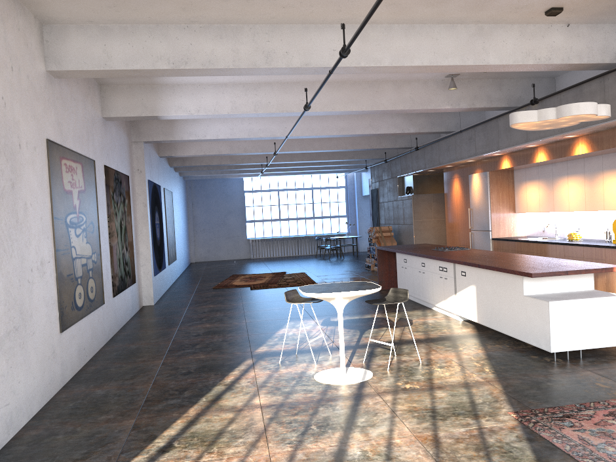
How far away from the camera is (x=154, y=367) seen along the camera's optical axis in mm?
6987

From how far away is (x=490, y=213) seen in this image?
12.1 metres

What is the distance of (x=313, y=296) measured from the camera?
5.73 meters

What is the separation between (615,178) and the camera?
893cm

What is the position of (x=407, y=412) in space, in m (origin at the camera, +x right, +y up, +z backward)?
(0.84, -1.54, -4.88)

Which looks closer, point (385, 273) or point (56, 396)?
point (56, 396)

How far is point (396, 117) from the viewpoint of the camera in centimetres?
1300

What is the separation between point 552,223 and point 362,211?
1529 cm

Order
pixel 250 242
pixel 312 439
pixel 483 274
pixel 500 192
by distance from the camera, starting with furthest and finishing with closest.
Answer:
pixel 250 242
pixel 500 192
pixel 483 274
pixel 312 439

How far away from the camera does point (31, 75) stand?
19.7ft

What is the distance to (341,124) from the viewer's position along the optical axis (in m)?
12.8

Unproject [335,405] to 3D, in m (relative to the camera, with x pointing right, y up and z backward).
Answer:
(0.25, -1.57, -5.17)

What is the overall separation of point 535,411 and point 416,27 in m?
4.64

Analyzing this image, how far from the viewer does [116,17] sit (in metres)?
6.36

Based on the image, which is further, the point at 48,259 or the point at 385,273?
the point at 385,273

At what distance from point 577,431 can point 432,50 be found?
4687 mm

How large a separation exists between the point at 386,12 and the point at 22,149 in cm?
411

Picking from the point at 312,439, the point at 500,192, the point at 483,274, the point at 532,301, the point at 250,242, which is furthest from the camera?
the point at 250,242

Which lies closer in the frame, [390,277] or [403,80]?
[403,80]

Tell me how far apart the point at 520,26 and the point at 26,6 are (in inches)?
222

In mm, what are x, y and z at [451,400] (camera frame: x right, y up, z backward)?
(1280, -1509, -5132)

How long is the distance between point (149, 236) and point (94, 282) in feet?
14.4

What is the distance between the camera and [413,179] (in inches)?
622
